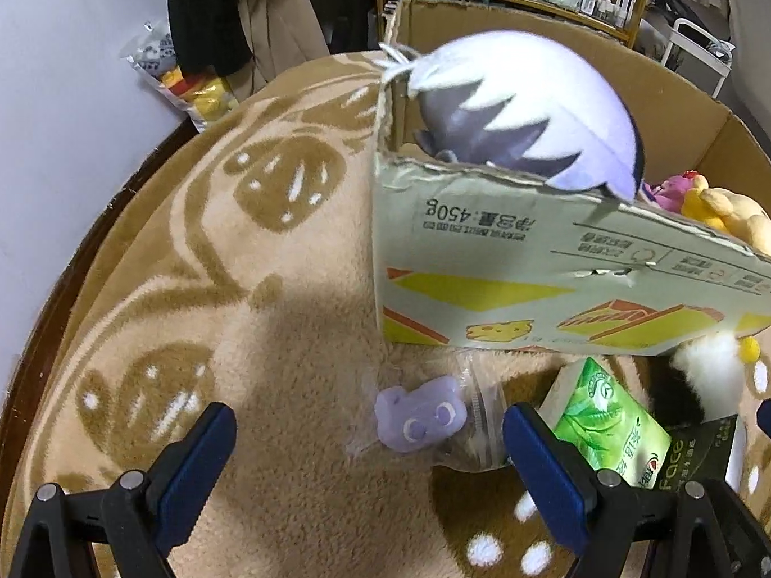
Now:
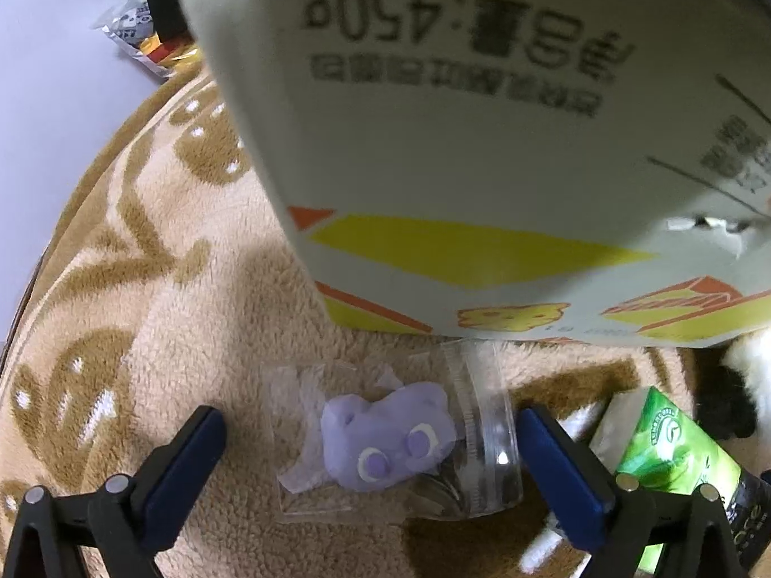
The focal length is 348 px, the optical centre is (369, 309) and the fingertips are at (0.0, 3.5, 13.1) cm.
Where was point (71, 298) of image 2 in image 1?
[146, 316]
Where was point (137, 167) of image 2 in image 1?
[198, 208]
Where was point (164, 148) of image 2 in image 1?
[223, 195]
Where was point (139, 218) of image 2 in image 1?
[208, 254]
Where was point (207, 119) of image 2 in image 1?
[261, 173]
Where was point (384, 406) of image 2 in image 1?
[419, 392]
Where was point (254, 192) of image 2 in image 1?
[316, 242]
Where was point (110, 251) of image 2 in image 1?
[184, 279]
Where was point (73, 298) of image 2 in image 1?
[148, 316]
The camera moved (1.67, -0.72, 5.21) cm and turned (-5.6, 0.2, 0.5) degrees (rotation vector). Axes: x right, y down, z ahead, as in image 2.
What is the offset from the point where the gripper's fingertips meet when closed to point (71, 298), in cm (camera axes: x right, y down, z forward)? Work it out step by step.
Same point in image 1: (146, 316)
Lens distortion: too large to triangulate
Depth ~ 13.6 cm
Right of the camera ~ -16.2 cm
Down from the camera ~ -0.6 cm
From the fingertips = (right, down, depth) - fingertips = (-16.2, -0.6, 13.6) - (0.0, 3.5, 13.1) = (-16.2, -4.1, 0.5) cm
Is that point where the fingertips would close? no
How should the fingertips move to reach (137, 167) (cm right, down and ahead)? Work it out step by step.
Same point in image 1: (198, 208)
Lens distortion: too large to triangulate
Depth ~ 17.2 cm
Right of the camera ~ -14.9 cm
Down from the camera ~ -9.1 cm
From the fingertips = (right, down, depth) - fingertips = (-14.9, -9.1, 17.2) - (0.0, 3.5, 13.1) = (-14.9, -12.6, 4.1) cm
Is that point where the fingertips would close? no
